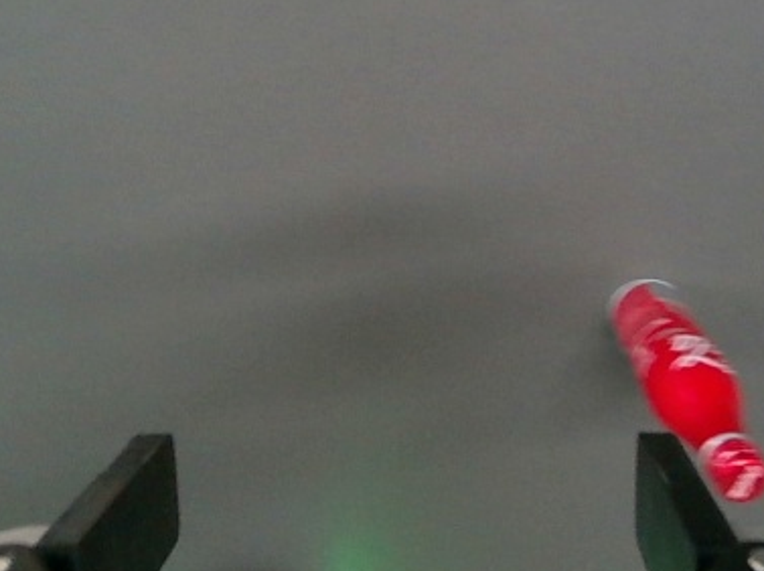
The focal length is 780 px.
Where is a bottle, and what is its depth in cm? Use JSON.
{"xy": [688, 387], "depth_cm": 42.8}
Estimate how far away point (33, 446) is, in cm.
56.5
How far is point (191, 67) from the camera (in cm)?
49.1
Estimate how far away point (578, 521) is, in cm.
61.0
